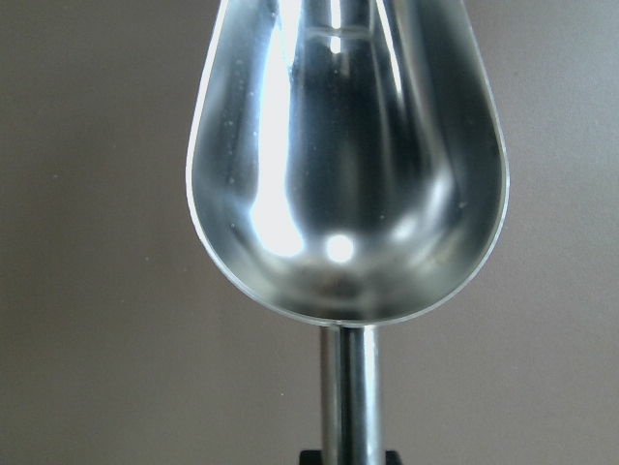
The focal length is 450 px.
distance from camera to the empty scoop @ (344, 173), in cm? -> ~14.6 cm.
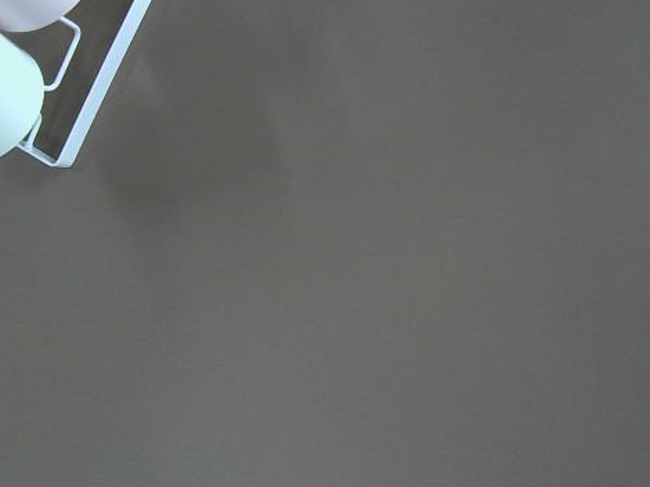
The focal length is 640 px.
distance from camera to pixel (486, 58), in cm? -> ~36.3 cm.
